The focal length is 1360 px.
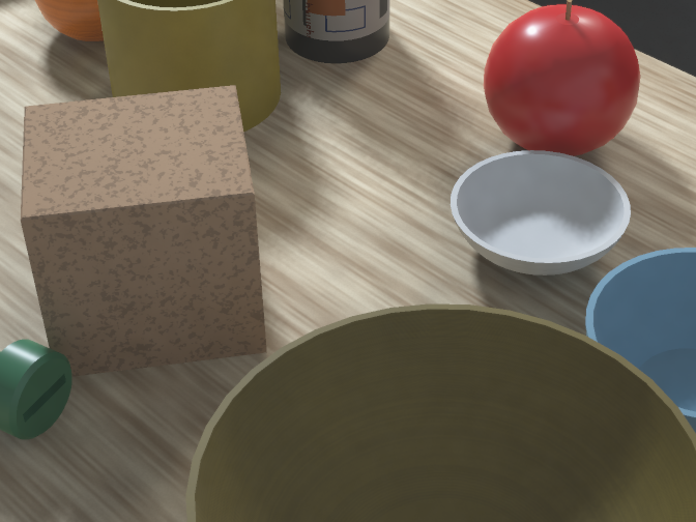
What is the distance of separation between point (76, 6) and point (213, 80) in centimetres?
11.3

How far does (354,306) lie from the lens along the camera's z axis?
0.62 metres

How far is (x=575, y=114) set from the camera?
656 mm

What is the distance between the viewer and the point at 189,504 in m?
0.46

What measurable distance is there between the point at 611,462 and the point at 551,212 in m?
0.18

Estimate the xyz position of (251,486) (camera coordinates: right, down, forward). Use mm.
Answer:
(-36, 83, 503)

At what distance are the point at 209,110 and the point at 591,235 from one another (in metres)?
0.19

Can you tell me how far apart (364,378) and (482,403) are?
0.158 feet

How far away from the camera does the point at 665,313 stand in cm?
58.9

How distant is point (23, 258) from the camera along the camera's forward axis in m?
0.65

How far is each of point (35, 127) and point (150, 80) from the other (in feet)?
0.42

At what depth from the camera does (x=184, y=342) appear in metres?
0.58

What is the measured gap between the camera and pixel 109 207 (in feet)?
1.75

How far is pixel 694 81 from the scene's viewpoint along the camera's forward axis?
0.75 metres

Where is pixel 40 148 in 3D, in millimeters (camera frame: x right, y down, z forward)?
(-127, -46, 563)

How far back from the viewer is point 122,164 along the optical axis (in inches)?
21.81

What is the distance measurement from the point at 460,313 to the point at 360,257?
0.12 m

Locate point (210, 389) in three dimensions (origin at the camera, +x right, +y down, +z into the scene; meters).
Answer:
(-0.059, 0.055, 0.581)
